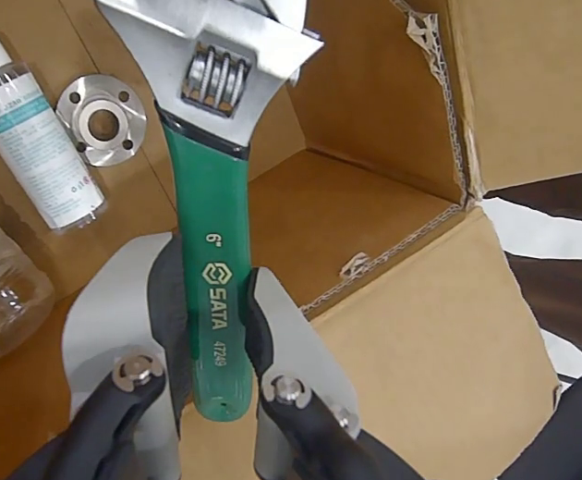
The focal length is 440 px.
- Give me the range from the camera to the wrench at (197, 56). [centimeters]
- 10.6 centimeters.
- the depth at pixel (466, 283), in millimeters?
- 235 millimeters.
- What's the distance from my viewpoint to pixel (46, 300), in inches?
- 10.1 inches.
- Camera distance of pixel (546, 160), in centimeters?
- 22.0 centimeters.
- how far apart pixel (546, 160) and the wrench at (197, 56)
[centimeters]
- 17.8 centimeters.
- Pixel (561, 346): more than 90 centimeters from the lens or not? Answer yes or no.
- Yes.
